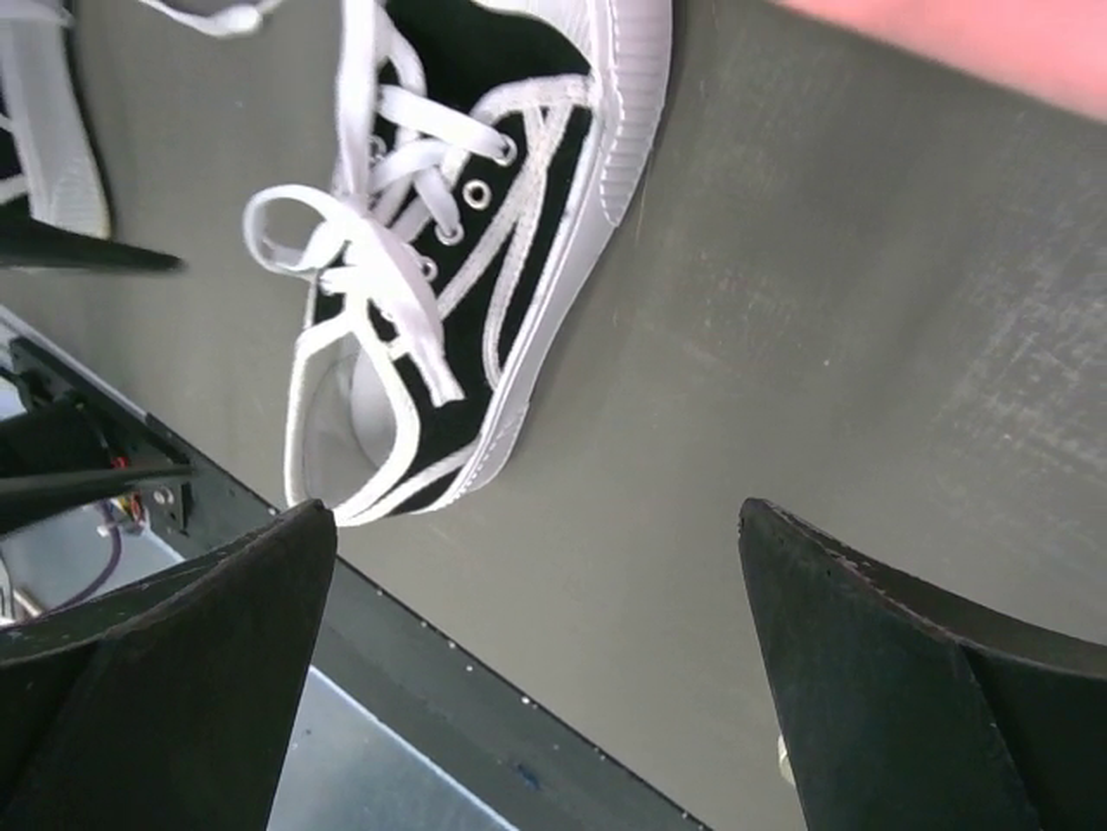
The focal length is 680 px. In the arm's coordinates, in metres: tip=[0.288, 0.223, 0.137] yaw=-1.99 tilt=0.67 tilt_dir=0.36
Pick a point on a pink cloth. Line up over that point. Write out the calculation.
Pink cloth: pixel (1043, 47)
Going straight down, the gripper lands at: (707, 357)
Error right in the picture ~ 0.079 m
Error up in the picture ~ 0.095 m
Picture right, in the arm's axes = (cos(yaw), sin(yaw)) = (cos(-1.99), sin(-1.99)) = (-0.407, -0.913)
Picture up, in the arm's axes = (-sin(yaw), cos(yaw)) = (0.913, -0.407)
Move = error right * picture right + error up * picture up = 0.079 * (-0.407, -0.913) + 0.095 * (0.913, -0.407) = (0.055, -0.111) m
Target = tip + move = (0.288, 0.223) + (0.055, -0.111) = (0.343, 0.112) m
Length of the move = sqrt(0.055**2 + (-0.111)**2) = 0.124 m
Lined up before the move (within 0.02 m)? 0.124 >= 0.02, so no
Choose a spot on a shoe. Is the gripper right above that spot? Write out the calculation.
Shoe: pixel (497, 120)
Going straight down, the gripper lands at: (707, 357)
Error right in the picture ~ -0.057 m
Error up in the picture ~ 0.079 m
Picture right, in the arm's axes = (cos(yaw), sin(yaw)) = (cos(-1.99), sin(-1.99)) = (-0.407, -0.913)
Picture up, in the arm's axes = (-sin(yaw), cos(yaw)) = (0.913, -0.407)
Move = error right * picture right + error up * picture up = -0.057 * (-0.407, -0.913) + 0.079 * (0.913, -0.407) = (0.095, 0.020) m
Target = tip + move = (0.288, 0.223) + (0.095, 0.020) = (0.383, 0.243) m
Length of the move = sqrt(0.095**2 + 0.020**2) = 0.097 m
Lined up (within 0.02 m)? 0.097 >= 0.02, so no
